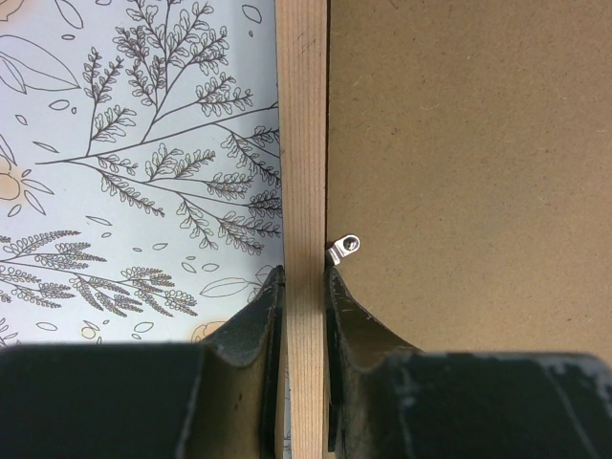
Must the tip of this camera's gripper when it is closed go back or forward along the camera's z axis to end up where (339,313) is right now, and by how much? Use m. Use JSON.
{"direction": "back", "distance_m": 0.052}

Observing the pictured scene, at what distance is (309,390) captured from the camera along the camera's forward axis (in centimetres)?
15.8

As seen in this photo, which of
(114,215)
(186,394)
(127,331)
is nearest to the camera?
(186,394)

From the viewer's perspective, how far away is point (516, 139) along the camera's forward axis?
0.466ft

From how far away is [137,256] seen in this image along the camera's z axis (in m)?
0.149

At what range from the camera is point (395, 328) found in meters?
0.173

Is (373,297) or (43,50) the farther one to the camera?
(373,297)

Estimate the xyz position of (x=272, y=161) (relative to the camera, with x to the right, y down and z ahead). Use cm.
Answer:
(-1.5, -2.6, 14.0)

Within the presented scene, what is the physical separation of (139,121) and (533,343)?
0.666 feet

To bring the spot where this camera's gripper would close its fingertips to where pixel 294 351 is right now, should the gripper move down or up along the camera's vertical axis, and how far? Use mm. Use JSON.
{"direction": "down", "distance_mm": 29}

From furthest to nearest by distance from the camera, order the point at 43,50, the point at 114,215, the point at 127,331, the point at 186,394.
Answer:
1. the point at 127,331
2. the point at 114,215
3. the point at 43,50
4. the point at 186,394

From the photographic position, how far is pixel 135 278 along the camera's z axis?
15.3 cm

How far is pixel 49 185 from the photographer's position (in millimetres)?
135

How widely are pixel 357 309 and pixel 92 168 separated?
107 millimetres

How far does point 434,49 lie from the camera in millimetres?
127

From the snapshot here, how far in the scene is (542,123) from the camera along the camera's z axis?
0.141m

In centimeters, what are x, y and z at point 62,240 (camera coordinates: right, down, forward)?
(-9.6, 0.4, 14.4)

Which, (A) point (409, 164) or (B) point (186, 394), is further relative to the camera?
(A) point (409, 164)

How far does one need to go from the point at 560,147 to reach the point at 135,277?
0.178m

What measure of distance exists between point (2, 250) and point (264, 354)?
0.133 metres

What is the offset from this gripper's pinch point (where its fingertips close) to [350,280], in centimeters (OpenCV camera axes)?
(1.9, 0.2, 1.1)

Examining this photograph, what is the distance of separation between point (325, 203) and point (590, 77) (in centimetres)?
10.7

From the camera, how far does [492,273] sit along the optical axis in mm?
166

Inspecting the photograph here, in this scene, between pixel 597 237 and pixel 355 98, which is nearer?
pixel 355 98

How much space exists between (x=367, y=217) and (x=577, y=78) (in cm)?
9.1

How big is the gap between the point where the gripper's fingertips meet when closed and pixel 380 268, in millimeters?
33

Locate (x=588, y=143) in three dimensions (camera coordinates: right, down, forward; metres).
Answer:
(0.109, -0.034, 0.145)
